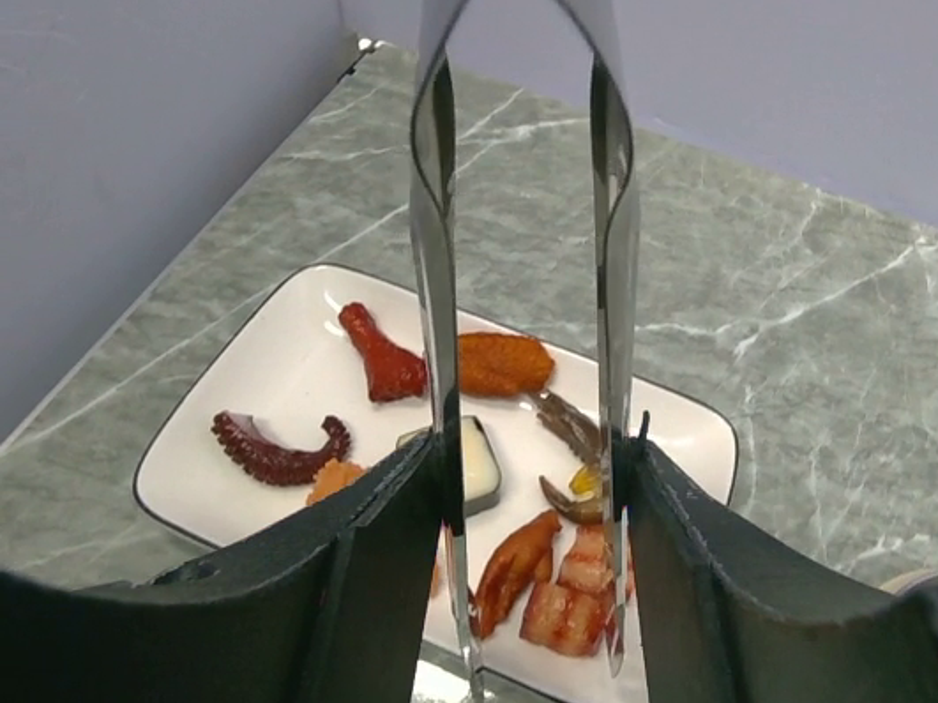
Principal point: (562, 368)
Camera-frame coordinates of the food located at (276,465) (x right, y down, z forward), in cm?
-12.9, 4.4, 31.2
